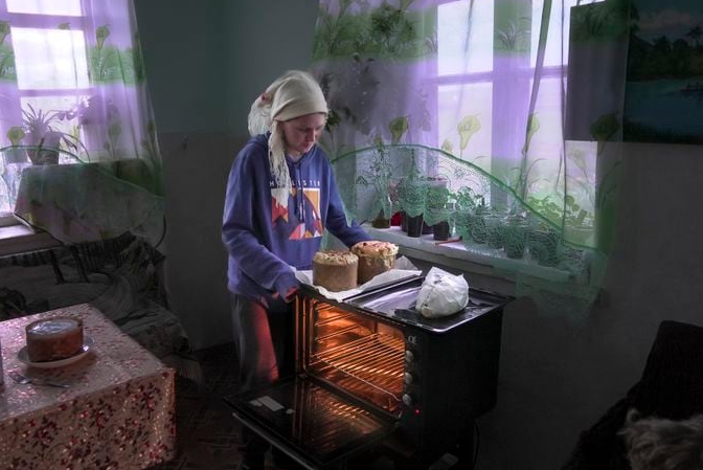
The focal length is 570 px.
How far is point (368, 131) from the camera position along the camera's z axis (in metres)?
2.48

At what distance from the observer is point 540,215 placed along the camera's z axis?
2004 mm

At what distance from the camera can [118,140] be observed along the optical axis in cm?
326

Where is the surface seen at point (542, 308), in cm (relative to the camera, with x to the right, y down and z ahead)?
(70, 27, 211)

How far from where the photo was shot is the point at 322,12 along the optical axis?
8.39 feet

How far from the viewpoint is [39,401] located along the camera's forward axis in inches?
56.6

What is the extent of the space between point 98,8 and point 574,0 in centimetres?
254

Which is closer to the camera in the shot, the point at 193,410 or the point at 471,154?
the point at 471,154

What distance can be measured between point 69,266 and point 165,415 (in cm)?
196

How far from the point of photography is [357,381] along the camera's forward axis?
211cm

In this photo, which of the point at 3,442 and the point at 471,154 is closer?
the point at 3,442

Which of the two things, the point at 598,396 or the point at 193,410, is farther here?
the point at 193,410

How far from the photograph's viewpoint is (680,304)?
1868 millimetres

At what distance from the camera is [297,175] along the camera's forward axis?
228cm

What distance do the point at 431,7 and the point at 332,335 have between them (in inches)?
52.6

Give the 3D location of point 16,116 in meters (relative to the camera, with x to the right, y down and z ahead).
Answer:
(-1.75, -0.62, 2.92)

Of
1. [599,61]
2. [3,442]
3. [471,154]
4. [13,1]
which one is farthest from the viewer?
[13,1]

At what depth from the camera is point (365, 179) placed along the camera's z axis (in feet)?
8.36

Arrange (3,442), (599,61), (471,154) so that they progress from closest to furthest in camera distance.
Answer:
(3,442)
(599,61)
(471,154)

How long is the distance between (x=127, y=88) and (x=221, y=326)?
5.84 feet

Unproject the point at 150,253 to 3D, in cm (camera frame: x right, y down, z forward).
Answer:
(-123, 11, 347)

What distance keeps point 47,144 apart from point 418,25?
2.10 m

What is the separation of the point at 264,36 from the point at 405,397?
98.9 inches
